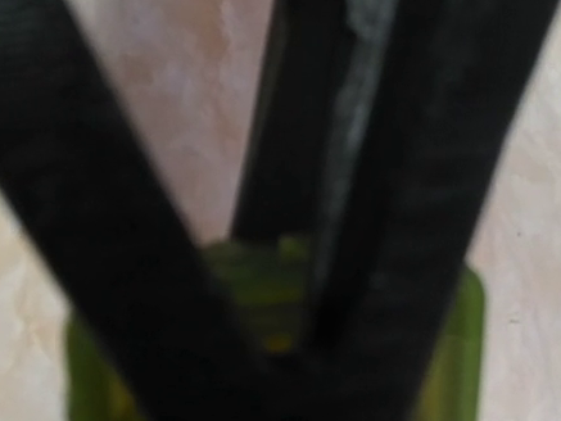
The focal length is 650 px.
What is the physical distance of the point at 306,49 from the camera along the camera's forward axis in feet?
0.270

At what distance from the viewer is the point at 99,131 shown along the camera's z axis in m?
0.039

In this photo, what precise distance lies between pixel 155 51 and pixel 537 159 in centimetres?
17.3

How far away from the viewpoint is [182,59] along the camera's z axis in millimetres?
205

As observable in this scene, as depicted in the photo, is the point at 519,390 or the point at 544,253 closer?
the point at 519,390

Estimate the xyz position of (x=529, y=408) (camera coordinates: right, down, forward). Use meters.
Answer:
(0.099, 0.078, 0.243)

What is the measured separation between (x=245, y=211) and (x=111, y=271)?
4.2 centimetres

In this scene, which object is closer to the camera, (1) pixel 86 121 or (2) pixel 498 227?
(1) pixel 86 121

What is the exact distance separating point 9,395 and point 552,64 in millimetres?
276

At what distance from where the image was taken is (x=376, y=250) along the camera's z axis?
49 mm

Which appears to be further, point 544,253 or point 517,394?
point 544,253

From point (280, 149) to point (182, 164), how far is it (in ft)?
0.384

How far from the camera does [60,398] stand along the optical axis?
0.164m

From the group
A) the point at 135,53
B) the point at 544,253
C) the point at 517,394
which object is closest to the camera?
the point at 135,53

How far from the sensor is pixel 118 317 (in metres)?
0.044

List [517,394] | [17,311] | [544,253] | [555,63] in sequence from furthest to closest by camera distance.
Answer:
[555,63]
[544,253]
[517,394]
[17,311]

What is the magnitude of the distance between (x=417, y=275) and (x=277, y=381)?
0.014 m

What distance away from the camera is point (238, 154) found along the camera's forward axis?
0.207 metres

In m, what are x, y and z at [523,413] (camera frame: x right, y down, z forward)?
(0.095, 0.079, 0.241)

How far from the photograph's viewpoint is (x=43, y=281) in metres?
0.169

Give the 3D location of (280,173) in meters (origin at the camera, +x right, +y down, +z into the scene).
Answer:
(0.000, -0.005, 0.084)

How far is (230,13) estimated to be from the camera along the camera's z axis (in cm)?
21.8

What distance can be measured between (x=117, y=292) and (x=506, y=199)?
242 millimetres
